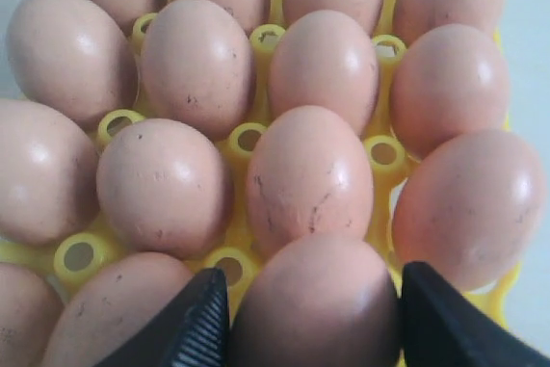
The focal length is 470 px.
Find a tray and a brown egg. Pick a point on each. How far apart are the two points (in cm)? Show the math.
Tray: at (245, 140), depth ≈ 17.2 cm
Brown egg: at (314, 341), depth ≈ 9.7 cm
Difference in the image plane ≈ 5.1 cm
Depth difference = 17.2 - 9.7 = 7.5 cm
Straight-line distance = sqrt(difference in the image plane^2 + depth difference^2) = sqrt(5.1^2 + 7.5^2) = 9.1 cm
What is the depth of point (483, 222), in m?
0.139
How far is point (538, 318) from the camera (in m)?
0.191
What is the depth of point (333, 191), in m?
0.139
